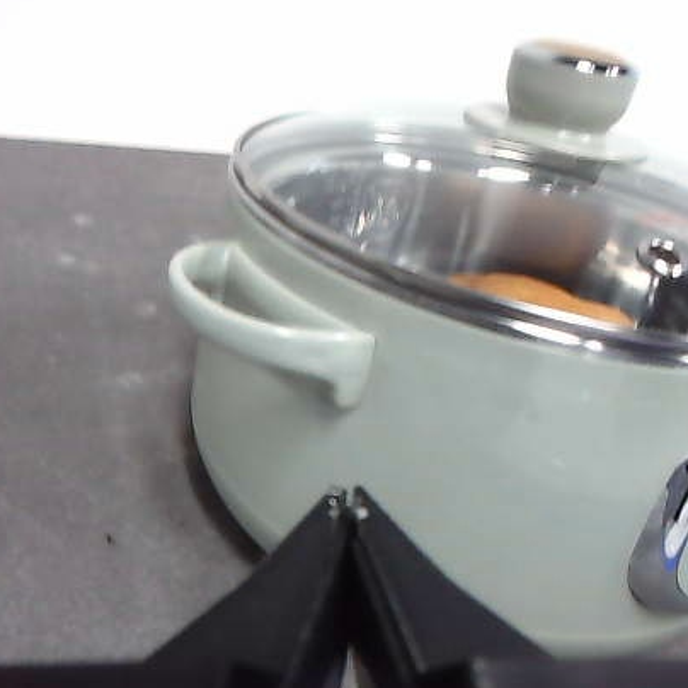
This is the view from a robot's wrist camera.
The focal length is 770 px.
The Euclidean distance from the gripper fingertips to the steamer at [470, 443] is 9.6 cm.
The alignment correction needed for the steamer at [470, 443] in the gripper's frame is 3.6 cm to the right and 2.9 cm down.
